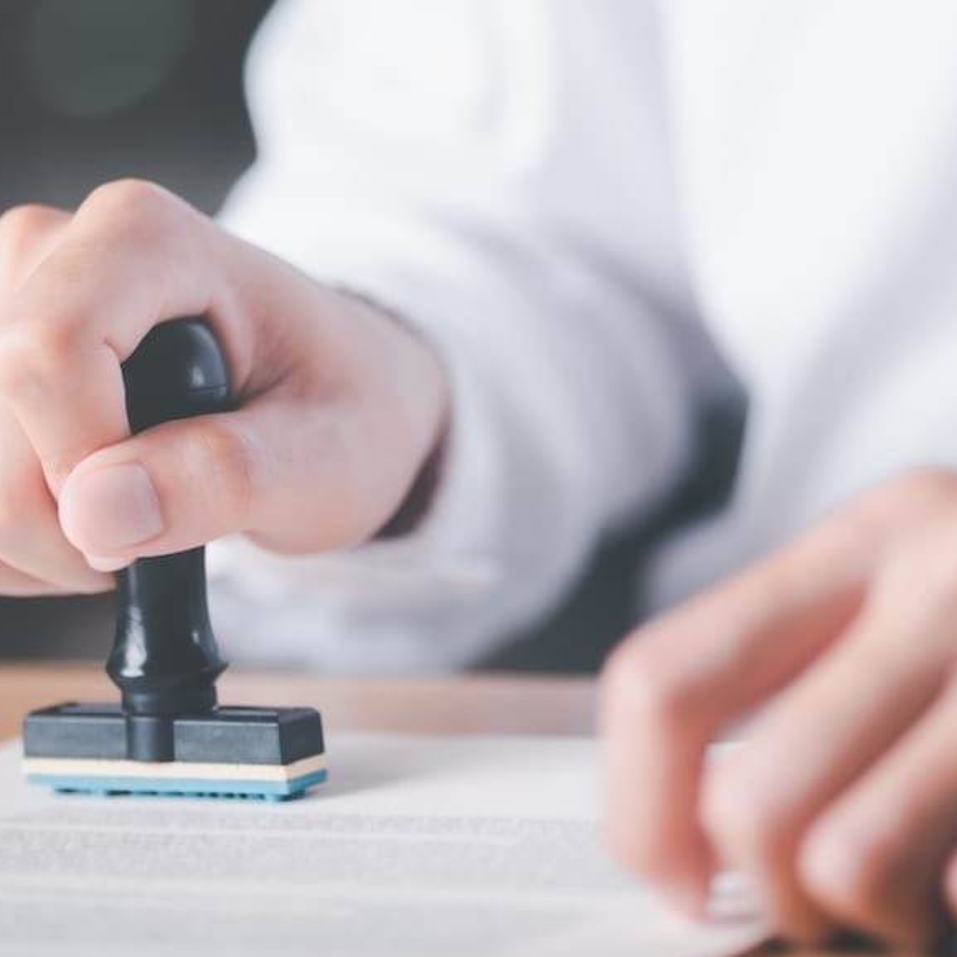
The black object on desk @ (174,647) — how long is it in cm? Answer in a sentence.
My estimate is 9.3 cm.
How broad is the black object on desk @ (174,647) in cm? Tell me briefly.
Somewhere near 5.6 cm.
